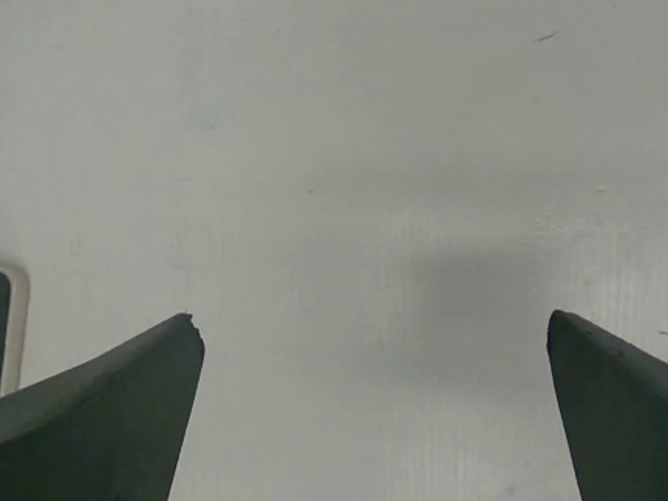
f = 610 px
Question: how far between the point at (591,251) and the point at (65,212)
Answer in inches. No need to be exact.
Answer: 13 inches

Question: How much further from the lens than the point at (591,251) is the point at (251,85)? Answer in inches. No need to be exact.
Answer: 2 inches

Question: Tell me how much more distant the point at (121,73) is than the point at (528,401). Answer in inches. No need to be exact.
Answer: 3 inches

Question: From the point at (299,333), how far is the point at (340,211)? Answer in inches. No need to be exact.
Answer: 3 inches

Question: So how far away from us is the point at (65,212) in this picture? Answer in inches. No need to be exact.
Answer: 16 inches

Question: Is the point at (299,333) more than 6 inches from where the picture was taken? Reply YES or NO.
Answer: YES

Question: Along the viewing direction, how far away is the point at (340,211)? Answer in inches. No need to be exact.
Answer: 14 inches

